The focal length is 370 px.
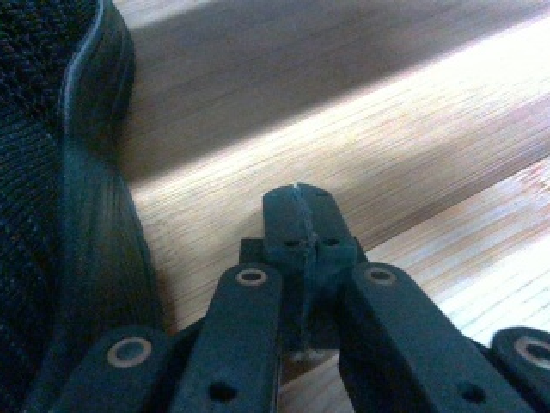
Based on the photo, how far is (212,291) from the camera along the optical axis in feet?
0.345

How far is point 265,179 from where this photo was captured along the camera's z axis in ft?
0.412

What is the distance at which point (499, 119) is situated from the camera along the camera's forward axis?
0.136 metres

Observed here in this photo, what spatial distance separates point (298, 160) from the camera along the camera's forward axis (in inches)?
5.10

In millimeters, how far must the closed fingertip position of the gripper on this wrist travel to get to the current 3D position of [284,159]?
29

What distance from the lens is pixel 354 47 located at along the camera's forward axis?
0.162 metres

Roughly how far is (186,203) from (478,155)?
9.9 cm

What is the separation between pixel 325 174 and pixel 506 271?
0.059m

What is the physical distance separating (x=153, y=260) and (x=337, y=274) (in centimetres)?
6.1

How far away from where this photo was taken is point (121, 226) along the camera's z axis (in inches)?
3.65

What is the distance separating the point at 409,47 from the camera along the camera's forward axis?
0.160 m

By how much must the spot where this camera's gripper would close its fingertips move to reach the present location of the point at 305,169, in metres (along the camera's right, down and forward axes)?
(0.005, -0.019, 0.015)

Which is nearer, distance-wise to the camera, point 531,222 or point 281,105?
point 531,222

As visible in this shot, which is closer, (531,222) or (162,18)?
(531,222)

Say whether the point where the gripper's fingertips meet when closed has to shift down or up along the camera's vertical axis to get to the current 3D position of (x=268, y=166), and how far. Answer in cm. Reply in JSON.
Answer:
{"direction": "up", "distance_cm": 2.0}

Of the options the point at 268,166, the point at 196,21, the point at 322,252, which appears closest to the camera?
the point at 322,252

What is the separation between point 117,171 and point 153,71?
0.058m

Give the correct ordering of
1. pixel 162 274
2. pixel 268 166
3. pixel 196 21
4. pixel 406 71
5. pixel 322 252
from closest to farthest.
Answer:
pixel 322 252
pixel 162 274
pixel 268 166
pixel 406 71
pixel 196 21

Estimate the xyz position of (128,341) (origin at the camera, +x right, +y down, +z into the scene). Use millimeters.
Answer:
(-22, 21, 55)

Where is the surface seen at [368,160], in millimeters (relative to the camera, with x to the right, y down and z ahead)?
(32, -16, 128)

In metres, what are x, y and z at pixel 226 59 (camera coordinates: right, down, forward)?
(-0.022, -0.064, 0.161)

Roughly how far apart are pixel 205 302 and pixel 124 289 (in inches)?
1.08

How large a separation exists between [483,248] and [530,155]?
0.136ft

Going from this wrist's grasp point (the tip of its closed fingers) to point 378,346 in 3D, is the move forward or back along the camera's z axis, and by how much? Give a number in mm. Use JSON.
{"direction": "back", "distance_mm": 54}

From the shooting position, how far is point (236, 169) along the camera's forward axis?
0.129 m

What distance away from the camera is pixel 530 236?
0.364 ft
